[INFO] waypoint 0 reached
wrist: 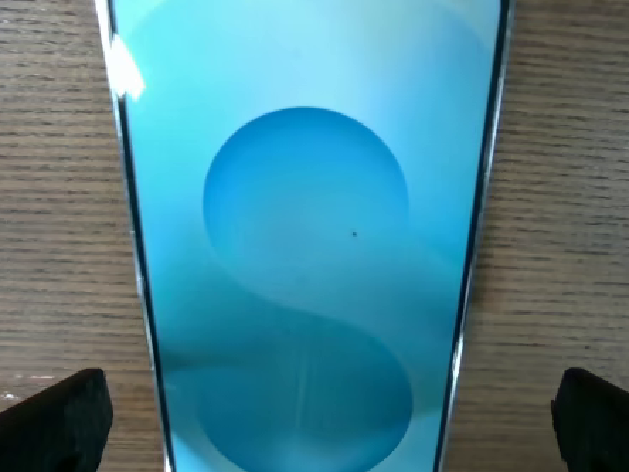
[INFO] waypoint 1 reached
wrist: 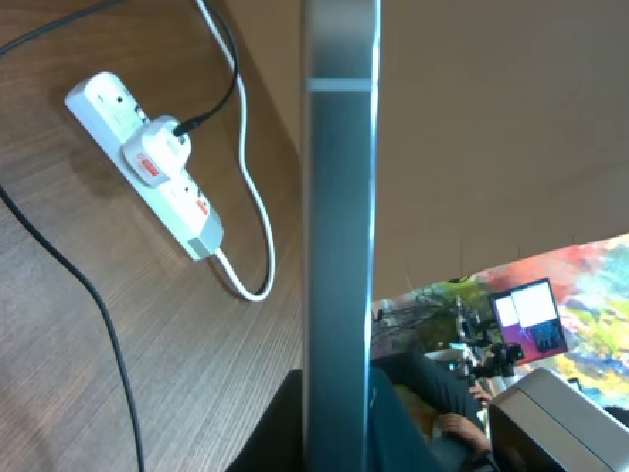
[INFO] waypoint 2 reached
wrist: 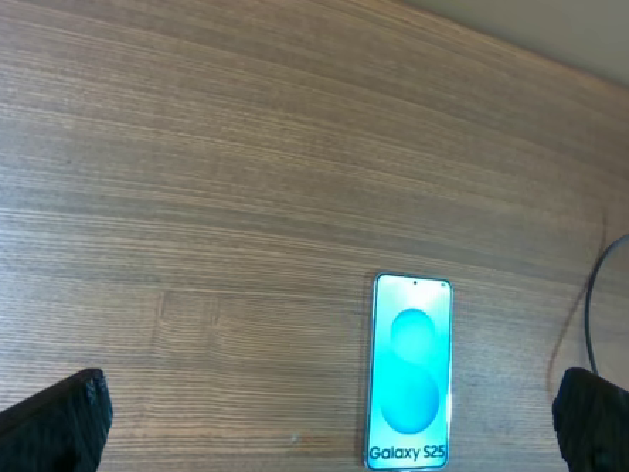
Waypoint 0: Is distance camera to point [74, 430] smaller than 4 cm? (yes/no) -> no
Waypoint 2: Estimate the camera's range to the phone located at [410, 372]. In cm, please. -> 35.6
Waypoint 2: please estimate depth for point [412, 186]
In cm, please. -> 39.4
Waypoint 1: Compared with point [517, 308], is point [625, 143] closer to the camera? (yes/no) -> yes
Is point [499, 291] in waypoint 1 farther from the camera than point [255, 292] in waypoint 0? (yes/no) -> yes
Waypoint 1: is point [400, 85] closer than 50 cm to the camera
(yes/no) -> no
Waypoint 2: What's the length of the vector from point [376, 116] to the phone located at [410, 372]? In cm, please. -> 21.3
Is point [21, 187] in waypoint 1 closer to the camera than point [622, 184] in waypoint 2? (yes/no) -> yes
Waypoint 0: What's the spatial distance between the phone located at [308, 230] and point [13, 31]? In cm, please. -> 6.8
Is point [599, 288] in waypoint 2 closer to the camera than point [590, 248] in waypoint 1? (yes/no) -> yes
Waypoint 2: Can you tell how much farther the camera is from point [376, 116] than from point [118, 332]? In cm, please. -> 8.7
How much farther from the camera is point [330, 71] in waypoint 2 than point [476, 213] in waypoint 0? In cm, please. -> 28.8
